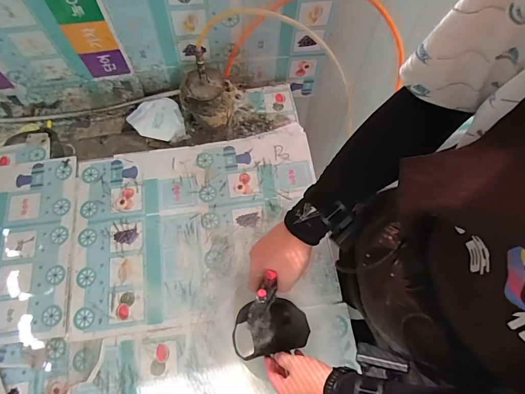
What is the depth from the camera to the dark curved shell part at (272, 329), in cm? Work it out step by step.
Edge pixels: (232, 331), (310, 331)
Actual span across the line of sight ≈ 14.4 cm
Span in pixels = 310 - 232 = 78 px
Focal length ≈ 350 px
Distance from the camera = focal length · actual span / span in pixels = 350 · 14.4 / 78 = 64.6 cm
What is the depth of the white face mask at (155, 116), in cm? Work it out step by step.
Edge pixels: (126, 119), (183, 119)
Actual span across the line of sight ≈ 13.8 cm
Span in pixels = 183 - 126 = 57 px
Distance from the camera = focal length · actual span / span in pixels = 350 · 13.8 / 57 = 84.7 cm
